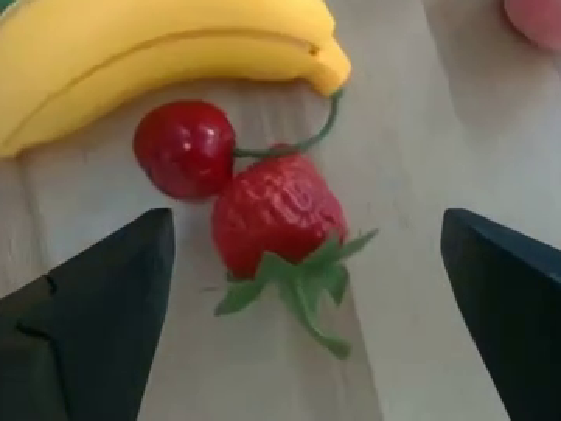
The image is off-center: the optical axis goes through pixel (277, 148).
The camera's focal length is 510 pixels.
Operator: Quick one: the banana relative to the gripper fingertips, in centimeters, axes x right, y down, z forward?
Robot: (-3.3, -4.8, 0.5)
